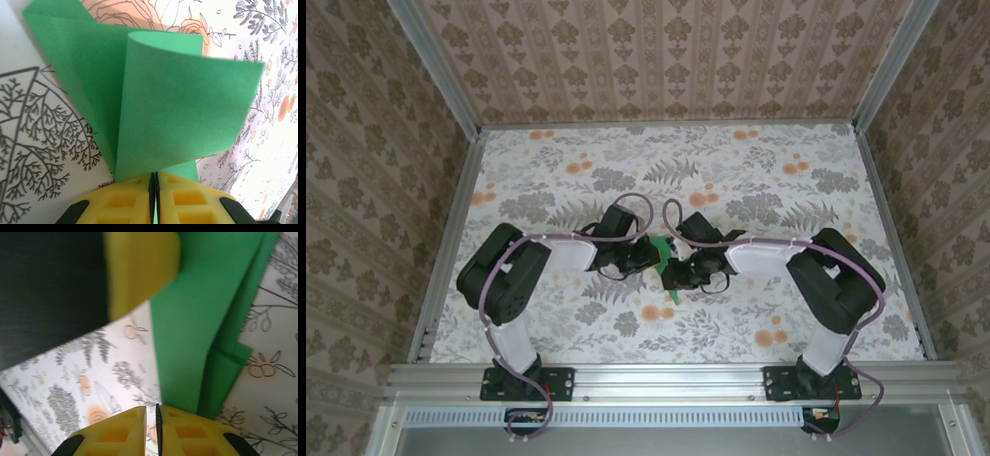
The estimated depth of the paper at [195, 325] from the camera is 78 mm.
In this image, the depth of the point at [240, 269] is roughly 63 mm.
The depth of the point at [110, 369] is 120 mm.
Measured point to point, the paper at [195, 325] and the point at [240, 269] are 27 mm apart.
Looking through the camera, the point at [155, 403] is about 105 mm away.
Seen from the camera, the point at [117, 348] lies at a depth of 111 mm.
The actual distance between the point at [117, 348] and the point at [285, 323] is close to 83 mm.
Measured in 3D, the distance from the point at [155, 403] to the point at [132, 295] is 71 mm.
